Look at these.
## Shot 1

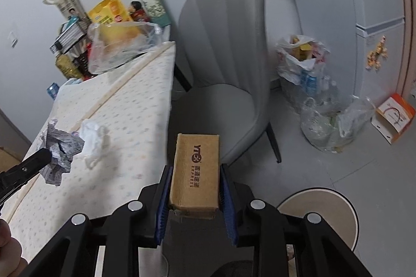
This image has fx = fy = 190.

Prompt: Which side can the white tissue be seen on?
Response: Left

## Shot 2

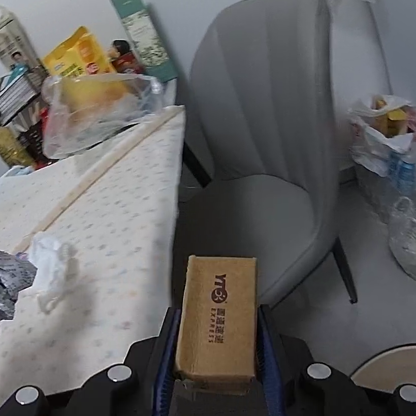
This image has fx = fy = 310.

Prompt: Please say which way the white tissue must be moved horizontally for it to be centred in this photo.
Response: Right

